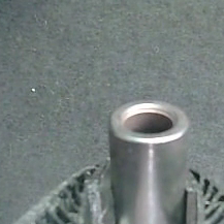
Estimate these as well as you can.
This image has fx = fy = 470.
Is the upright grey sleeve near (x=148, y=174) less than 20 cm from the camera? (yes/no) Yes
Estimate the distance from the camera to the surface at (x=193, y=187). 12 cm
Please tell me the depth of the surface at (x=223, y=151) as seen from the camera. 24 cm
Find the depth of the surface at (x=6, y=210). 23 cm
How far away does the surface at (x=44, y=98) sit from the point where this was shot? 23 cm
